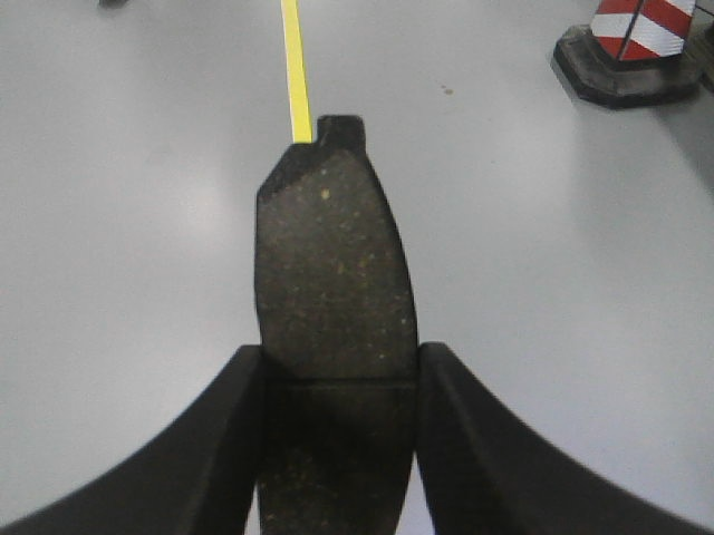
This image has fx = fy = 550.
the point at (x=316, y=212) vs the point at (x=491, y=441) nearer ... point at (x=491, y=441)
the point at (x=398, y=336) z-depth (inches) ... 4.4
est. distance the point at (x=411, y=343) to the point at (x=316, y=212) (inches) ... 1.3
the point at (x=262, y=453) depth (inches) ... 4.3
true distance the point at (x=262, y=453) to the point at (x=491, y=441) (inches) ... 1.9
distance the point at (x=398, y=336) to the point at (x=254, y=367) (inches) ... 1.2
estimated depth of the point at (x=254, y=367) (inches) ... 4.1
